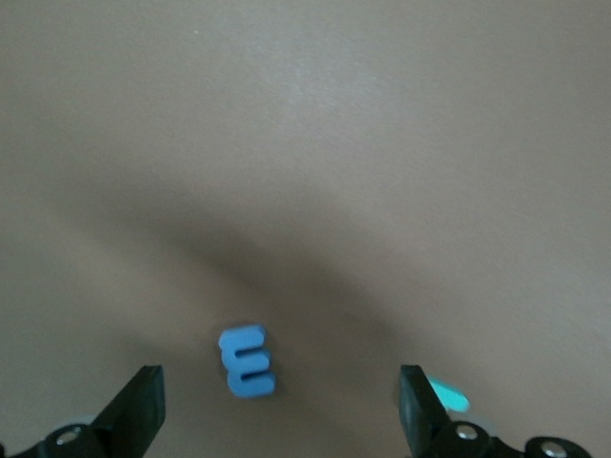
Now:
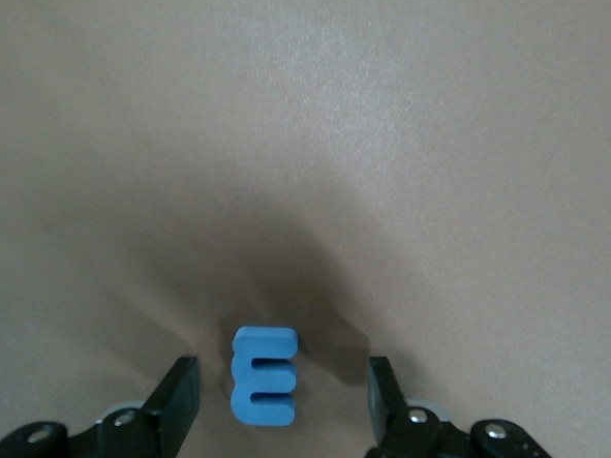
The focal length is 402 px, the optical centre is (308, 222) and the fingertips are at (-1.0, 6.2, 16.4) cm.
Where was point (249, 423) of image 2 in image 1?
[243, 395]
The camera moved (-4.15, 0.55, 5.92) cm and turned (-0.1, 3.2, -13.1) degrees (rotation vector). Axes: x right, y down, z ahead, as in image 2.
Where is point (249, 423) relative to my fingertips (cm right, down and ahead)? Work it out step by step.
Match in image 1: (243, 395)
Lens distortion: small
Without the rotation = (243, 395) rotated by (0.1, -3.2, 13.1) degrees = (182, 374)
Parallax in x = 182 - 249 = -67 px
Pixels from centre = 182 - 308 = -126 px
Depth = (focal length * move right - pixels from centre * move ahead) / parallax = (402 * (-4.15) - (-126) * 5.92) / (-67) = (-1668.3 - (-745.92)) / (-67) = -922.38 / (-67) = 13.8 cm
Right of the camera = (x - centre x) * depth / focal length = (249 - 308) * 13.8 / 402 = -2.0 cm
Down from the camera = (y - centre y) * depth / focal length = (423 - 222) * 13.8 / 402 = 6.9 cm
Offset = (right, down, depth) - fingertips = (-2.0, 6.9, 13.8) - (-1.0, 6.2, 16.4) = (-1.0, 0.7, -2.6) cm
Between the fingers? maybe
